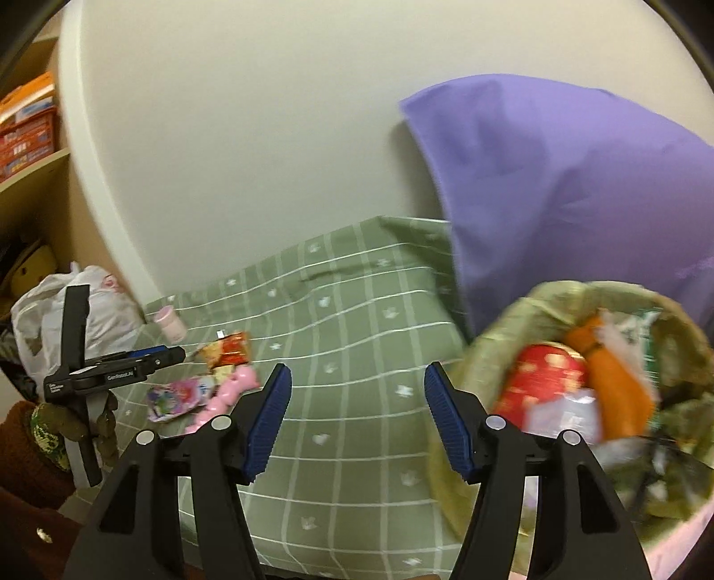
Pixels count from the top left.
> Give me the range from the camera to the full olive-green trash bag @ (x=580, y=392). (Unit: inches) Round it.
Close to 5 in.
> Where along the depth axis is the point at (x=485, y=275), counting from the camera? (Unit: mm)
It's roughly 278 mm from the lens.
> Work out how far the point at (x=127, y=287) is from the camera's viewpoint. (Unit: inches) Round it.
Approximately 18 in.
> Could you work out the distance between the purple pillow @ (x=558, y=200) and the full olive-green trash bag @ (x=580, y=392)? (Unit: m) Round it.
The distance is about 0.21 m.
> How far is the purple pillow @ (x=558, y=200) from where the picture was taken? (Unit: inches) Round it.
Looks like 9 in.
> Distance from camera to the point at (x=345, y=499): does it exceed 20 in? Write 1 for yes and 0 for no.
0
